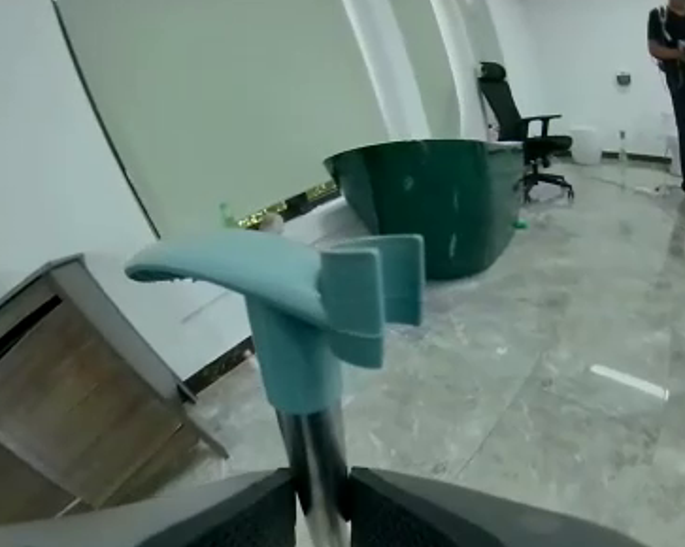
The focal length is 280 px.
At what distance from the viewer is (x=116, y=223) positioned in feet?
2.962

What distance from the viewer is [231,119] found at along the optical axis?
50.14 inches

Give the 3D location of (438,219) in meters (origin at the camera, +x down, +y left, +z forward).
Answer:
(-0.233, -0.403, 1.205)

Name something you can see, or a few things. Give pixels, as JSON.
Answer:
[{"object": "pole", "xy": [312, 487]}, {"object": "handle", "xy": [287, 302]}]

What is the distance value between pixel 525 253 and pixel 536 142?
4.326ft

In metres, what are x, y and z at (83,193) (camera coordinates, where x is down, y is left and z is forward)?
(-0.340, 0.911, 0.818)

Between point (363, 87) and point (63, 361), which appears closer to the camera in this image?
point (63, 361)

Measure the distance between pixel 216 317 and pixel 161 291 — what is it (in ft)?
0.866

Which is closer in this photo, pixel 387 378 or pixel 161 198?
pixel 387 378

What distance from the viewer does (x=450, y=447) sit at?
635 millimetres

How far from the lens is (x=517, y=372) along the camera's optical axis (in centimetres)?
79.5

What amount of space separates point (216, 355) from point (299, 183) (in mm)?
990

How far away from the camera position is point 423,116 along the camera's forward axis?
6.285 feet

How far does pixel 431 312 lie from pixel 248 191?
1032 millimetres

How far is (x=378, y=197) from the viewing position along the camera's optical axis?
4.002 ft

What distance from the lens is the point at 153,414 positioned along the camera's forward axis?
0.616 meters

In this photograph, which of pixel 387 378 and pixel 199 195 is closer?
pixel 387 378

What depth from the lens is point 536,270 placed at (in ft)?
4.197
